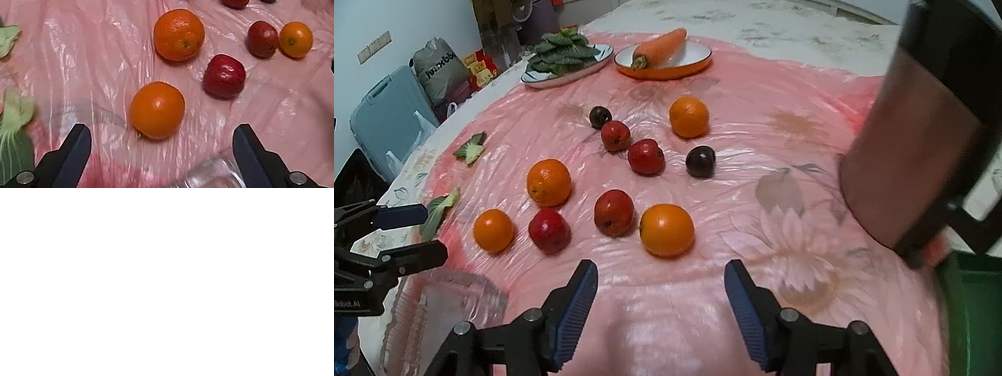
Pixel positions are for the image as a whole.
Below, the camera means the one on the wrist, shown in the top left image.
(1) In three-dimensional space, how far apart are the pink plastic sheet at (x=86, y=17) and the red apple at (x=224, y=76) (metres)? Answer in a sentence.
Solution: As the crow flies, the pink plastic sheet at (x=86, y=17) to the red apple at (x=224, y=76) is 0.133 m.
(2) To pick up the red apple at (x=224, y=76), how wide is it across (metres)? Answer in a sentence.
Solution: A gripper closing on the red apple at (x=224, y=76) needs an opening of about 0.034 m.
(3) Given the red apple at (x=224, y=76) and the pink plastic sheet at (x=86, y=17), return the one farther from the camera. Answer in a sentence.
Solution: From the camera's viewpoint, the farther of the red apple at (x=224, y=76) and the pink plastic sheet at (x=86, y=17) is the pink plastic sheet.
